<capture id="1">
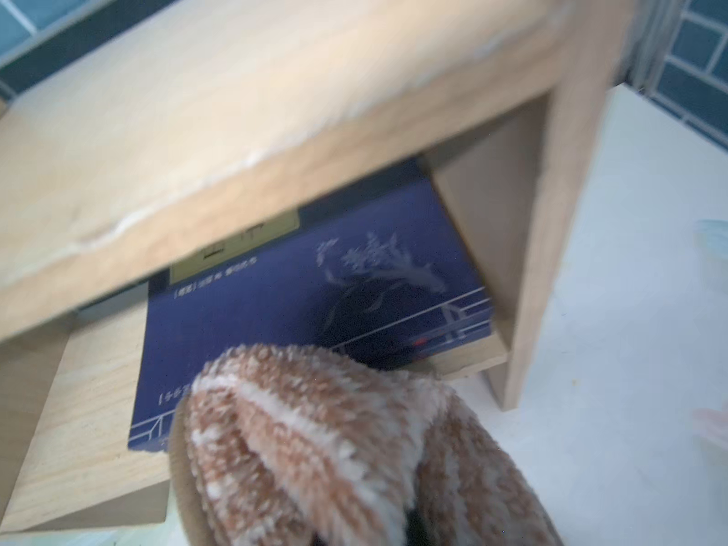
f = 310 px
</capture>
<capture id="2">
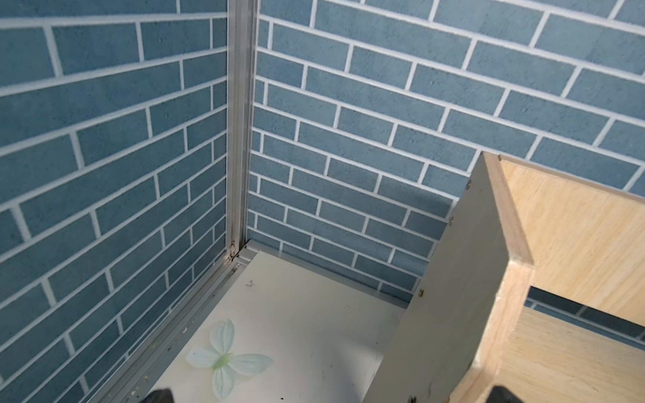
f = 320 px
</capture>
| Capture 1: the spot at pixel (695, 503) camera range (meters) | 0.193 |
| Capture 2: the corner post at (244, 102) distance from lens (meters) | 0.537 |
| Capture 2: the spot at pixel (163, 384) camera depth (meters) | 0.427 |
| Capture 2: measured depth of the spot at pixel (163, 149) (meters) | 0.426 |
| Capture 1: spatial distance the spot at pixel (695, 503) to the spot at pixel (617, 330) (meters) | 0.110 |
